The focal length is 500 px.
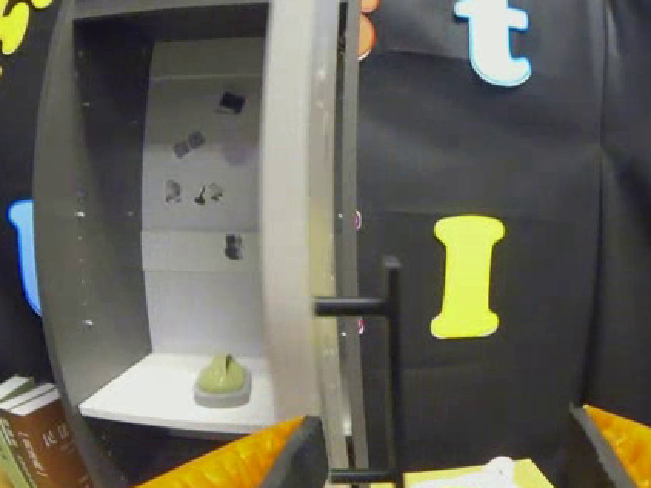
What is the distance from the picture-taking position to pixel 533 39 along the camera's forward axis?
1.033 m

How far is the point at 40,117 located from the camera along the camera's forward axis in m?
0.534

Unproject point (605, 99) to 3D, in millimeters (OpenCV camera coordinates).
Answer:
(687, -415, 1070)

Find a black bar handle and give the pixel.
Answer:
[396,385]

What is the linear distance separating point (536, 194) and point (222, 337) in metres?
0.760

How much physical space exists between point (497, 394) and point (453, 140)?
694 mm

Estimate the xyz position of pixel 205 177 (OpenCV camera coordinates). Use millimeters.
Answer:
(-208, -123, 838)

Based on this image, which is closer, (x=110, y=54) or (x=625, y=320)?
(x=110, y=54)

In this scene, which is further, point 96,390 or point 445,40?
point 445,40

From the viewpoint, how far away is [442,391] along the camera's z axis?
1103 millimetres

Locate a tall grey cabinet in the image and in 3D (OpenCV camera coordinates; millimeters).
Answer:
[111, 247], at (-332, 11, 729)

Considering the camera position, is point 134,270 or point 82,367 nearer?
point 82,367

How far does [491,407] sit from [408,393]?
214 millimetres

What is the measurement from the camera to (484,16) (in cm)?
102.5

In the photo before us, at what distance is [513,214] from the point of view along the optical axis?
1072 mm

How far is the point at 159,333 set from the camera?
862 mm

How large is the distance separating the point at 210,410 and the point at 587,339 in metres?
0.925

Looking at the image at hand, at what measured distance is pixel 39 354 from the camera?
96.0 centimetres

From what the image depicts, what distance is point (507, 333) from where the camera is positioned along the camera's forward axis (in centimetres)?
109.7
